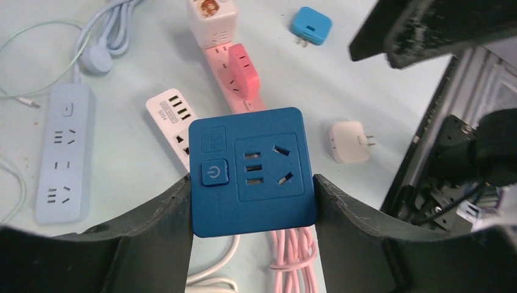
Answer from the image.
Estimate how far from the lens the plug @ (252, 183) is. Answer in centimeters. Around 12.3 cm.
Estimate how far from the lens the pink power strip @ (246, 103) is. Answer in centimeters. Around 37.5 cm.
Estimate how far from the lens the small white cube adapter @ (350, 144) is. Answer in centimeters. Around 40.3 cm.
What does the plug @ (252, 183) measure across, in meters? The plug @ (252, 183): about 0.057 m.
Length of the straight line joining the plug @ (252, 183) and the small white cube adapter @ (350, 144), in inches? Around 12.4 in.
